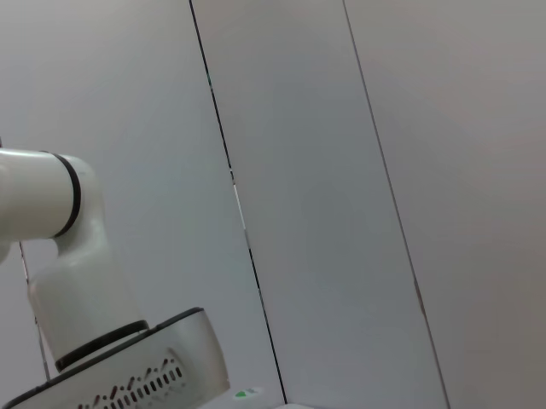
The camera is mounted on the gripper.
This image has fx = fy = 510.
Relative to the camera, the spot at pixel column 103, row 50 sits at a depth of 976 mm.
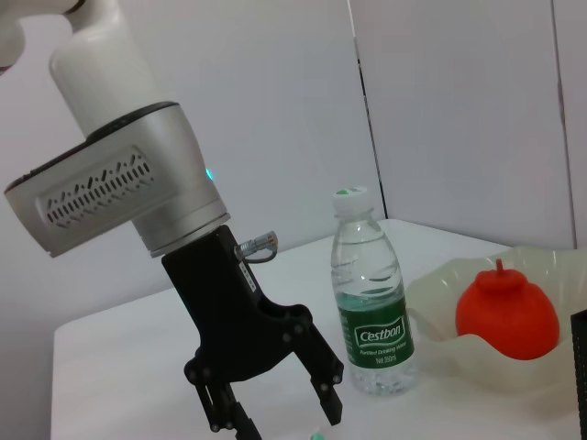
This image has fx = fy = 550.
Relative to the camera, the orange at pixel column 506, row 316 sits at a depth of 479 mm.
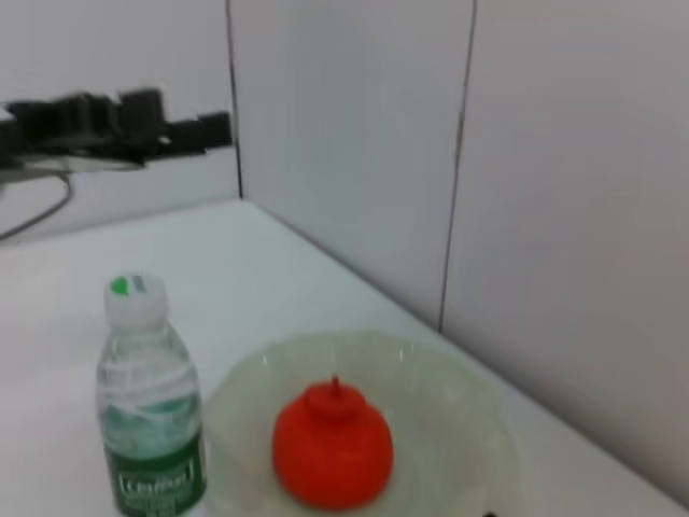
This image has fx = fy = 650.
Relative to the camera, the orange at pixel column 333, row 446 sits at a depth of 443 mm.
